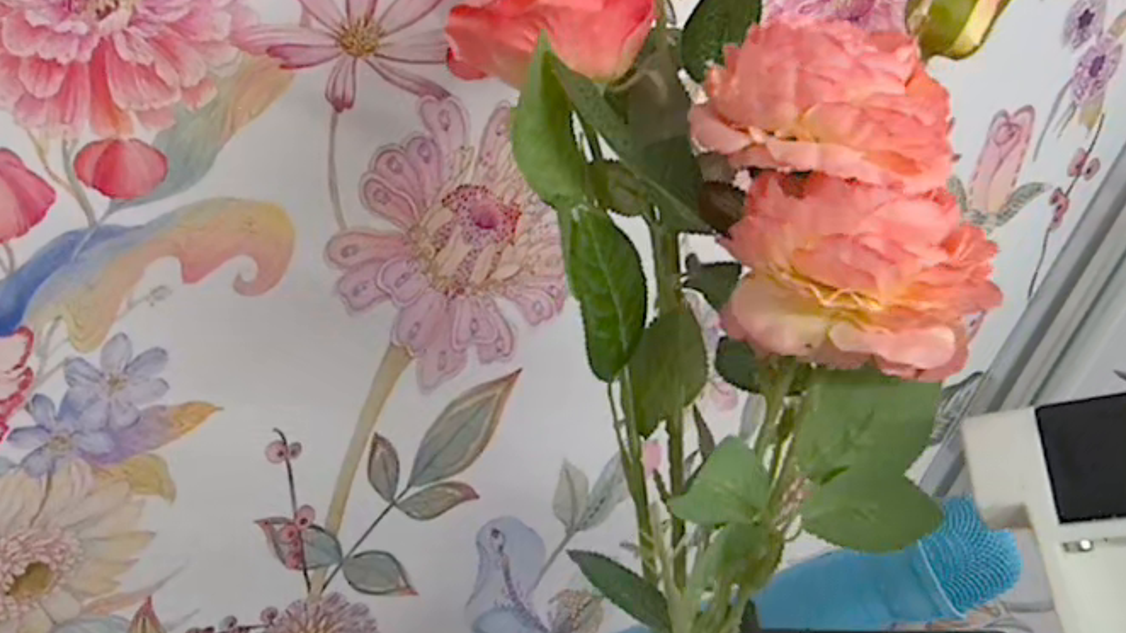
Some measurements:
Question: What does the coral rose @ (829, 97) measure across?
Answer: 1.7in

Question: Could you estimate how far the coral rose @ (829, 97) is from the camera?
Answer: 12.5in

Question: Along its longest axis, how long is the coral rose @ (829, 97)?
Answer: 2.7in

